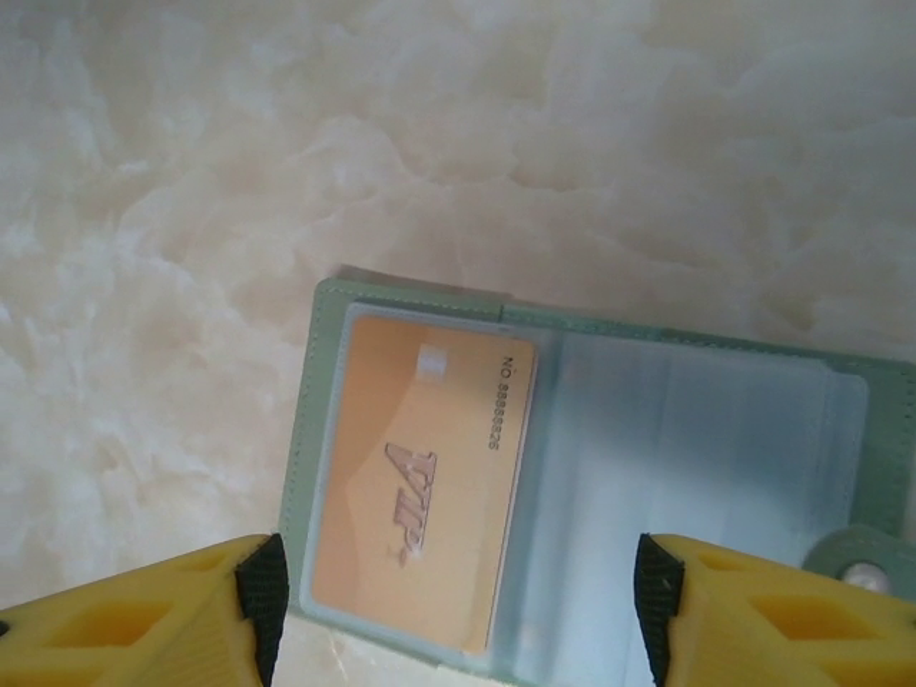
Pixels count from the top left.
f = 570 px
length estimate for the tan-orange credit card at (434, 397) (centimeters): 8.6
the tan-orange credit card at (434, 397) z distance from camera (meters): 0.157
